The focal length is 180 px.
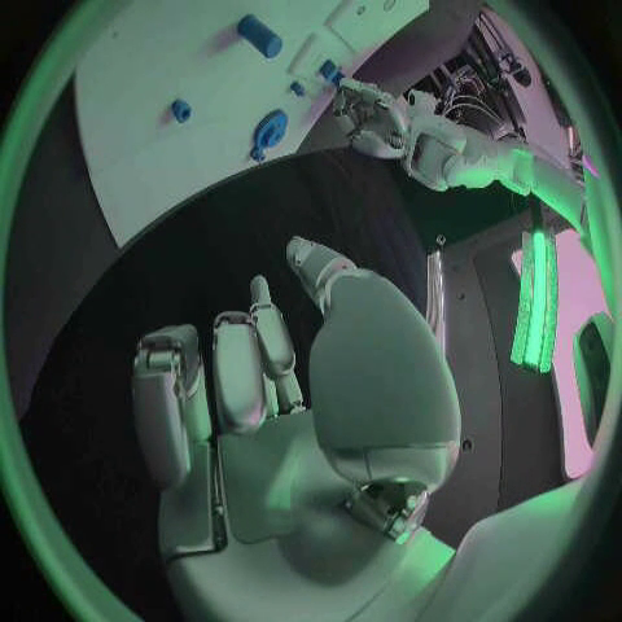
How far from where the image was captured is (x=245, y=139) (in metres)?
0.200

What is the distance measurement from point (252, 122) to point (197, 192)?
0.115m

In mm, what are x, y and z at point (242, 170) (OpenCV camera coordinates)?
(-116, -206, 269)

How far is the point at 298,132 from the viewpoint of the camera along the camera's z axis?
29.1 cm

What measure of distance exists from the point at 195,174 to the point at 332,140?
1.549 ft

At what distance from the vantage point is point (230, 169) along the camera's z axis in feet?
0.766

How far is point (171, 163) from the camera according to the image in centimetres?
13.0

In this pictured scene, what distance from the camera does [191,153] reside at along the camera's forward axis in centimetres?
14.3

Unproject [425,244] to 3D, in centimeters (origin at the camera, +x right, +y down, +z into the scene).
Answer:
(172.4, -77.4, 212.6)

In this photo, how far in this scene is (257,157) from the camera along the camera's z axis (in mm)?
242

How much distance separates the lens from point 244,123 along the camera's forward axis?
0.170m

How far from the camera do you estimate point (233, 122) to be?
0.507ft

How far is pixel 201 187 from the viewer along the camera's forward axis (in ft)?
0.695

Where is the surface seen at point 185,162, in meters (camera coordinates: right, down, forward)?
(-0.141, -0.139, 0.147)
